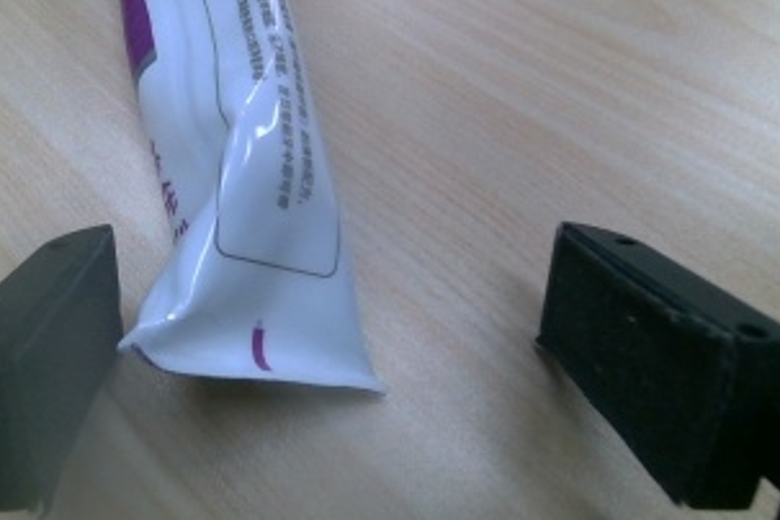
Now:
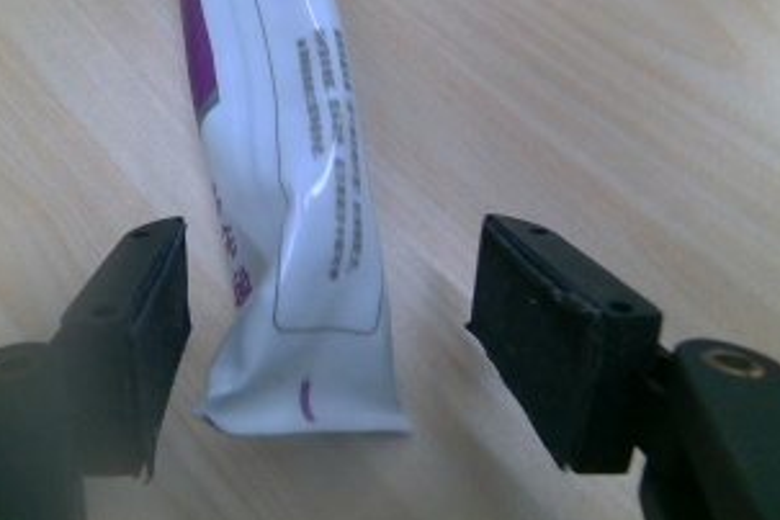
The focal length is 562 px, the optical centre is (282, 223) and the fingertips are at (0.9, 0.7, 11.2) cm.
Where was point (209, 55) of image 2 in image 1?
[146, 18]
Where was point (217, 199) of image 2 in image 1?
[155, 156]
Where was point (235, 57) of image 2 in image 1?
[172, 16]
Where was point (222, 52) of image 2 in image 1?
[159, 14]
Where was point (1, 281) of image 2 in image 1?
out of view
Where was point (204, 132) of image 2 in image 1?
[140, 92]
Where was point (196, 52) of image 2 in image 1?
[132, 18]
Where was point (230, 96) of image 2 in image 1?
[167, 51]
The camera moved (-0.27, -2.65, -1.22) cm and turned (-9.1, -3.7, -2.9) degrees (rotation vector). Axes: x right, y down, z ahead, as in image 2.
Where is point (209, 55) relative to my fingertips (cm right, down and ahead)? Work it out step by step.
Same point in image 1: (146, 18)
Lens distortion: small
Corrected for the turn = (146, 18) rotated by (9.1, 3.7, 2.9) degrees = (189, -93)
Parallax in y = -93 - 55 = -148 px
Pixels from centre = -93 - 223 = -316 px
Depth = (focal length * move down - pixels from centre * move ahead) / parallax = (562 * (-2.65) - (-316) * (-1.22)) / (-148) = (-1489.3 - 385.52) / (-148) = -1874.82 / (-148) = 12.7 cm
Right of the camera = (x - centre x) * depth / focal length = (209 - 282) * 12.7 / 562 = -1.6 cm
Down from the camera = (y - centre y) * depth / focal length = (55 - 223) * 12.7 / 562 = -3.8 cm
From the fingertips = (right, down, depth) - fingertips = (-1.6, -3.8, 12.7) - (0.9, 0.7, 11.2) = (-2.5, -4.5, 1.5) cm
Is that point where the fingertips would close? no
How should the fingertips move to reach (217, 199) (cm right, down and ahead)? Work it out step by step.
Same point in image 1: (155, 156)
Lens distortion: small
Corrected for the turn = (155, 156) rotated by (9.1, 3.7, 2.9) degrees = (195, 59)
Parallax in y = 59 - 199 = -140 px
Pixels from centre = 59 - 223 = -164 px
Depth = (focal length * move down - pixels from centre * move ahead) / parallax = (562 * (-2.65) - (-164) * (-1.22)) / (-140) = (-1489.3 - 200.08) / (-140) = -1689.38 / (-140) = 12.1 cm
Right of the camera = (x - centre x) * depth / focal length = (217 - 282) * 12.1 / 562 = -1.4 cm
Down from the camera = (y - centre y) * depth / focal length = (199 - 223) * 12.1 / 562 = -0.5 cm
From the fingertips = (right, down, depth) - fingertips = (-1.4, -0.5, 12.1) - (0.9, 0.7, 11.2) = (-2.3, -1.2, 0.9) cm
Is that point where the fingertips would close? maybe
